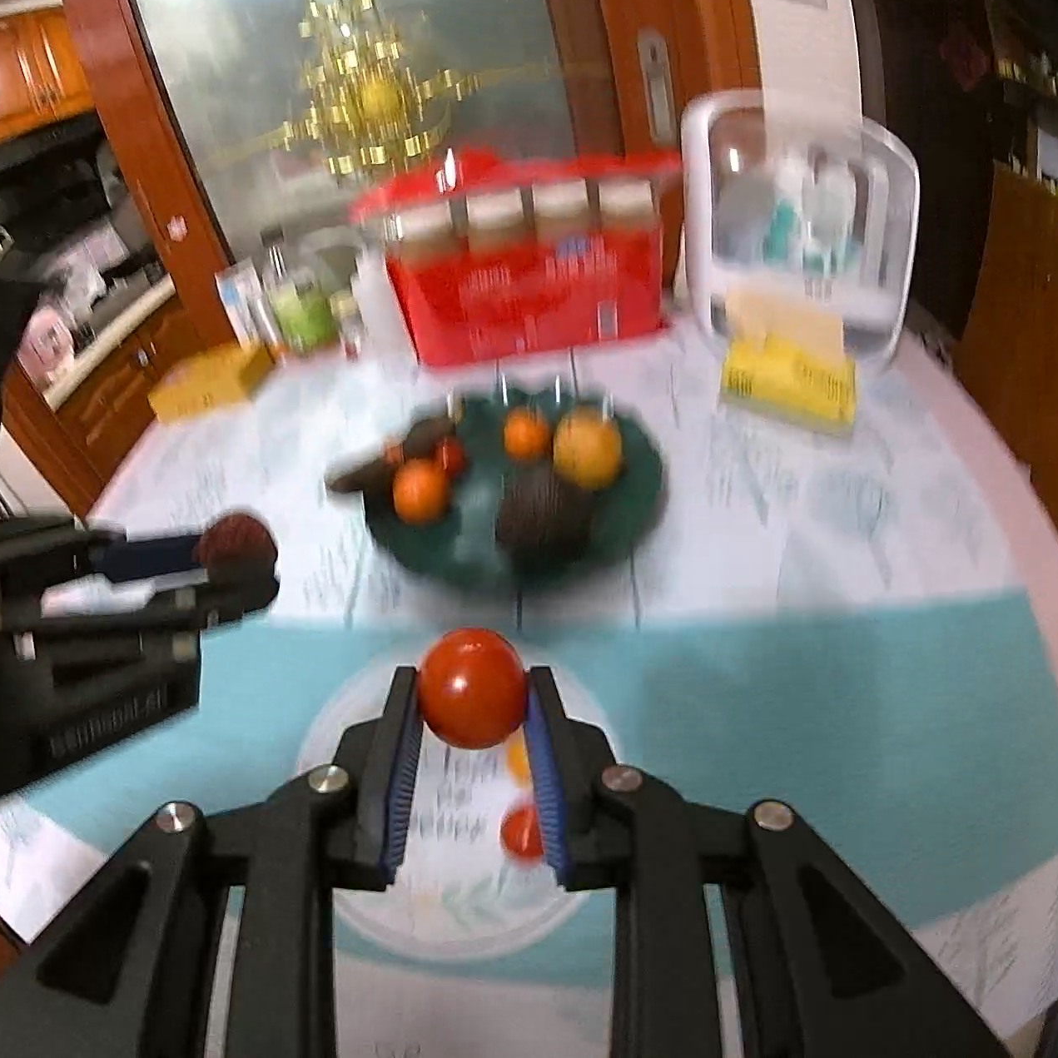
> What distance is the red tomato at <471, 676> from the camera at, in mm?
Roughly 109 mm.
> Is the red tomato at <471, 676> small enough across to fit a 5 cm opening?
yep
